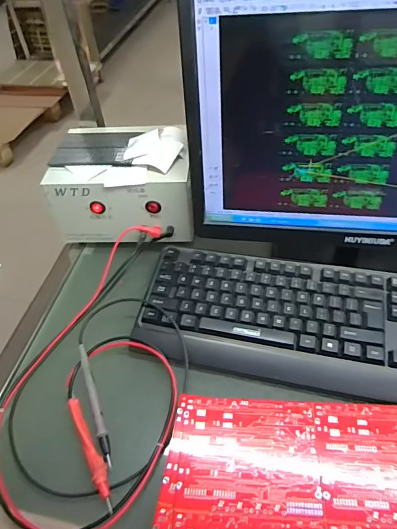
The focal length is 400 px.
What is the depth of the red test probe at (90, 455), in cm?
41.2
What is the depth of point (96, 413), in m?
0.437
